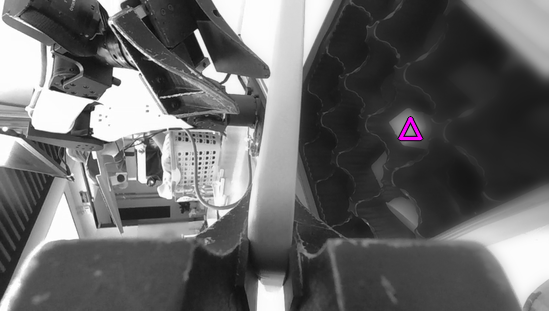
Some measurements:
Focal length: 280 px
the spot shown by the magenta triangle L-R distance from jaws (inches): right by 3.7
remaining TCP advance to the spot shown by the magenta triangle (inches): 2.0
